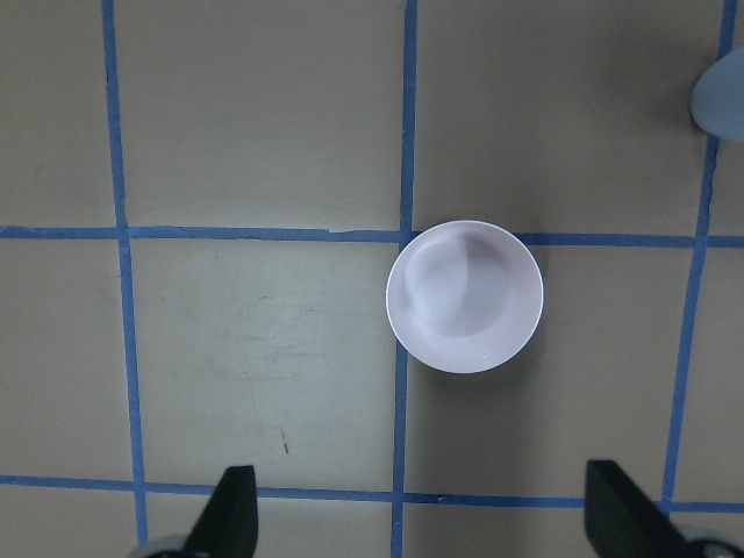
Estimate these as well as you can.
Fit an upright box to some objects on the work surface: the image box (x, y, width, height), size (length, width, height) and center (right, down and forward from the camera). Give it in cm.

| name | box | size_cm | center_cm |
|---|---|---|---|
| white bowl | [386, 221, 157, 152] | [11.8, 11.6, 3.8] | [7.3, 1.2, 43.4] |

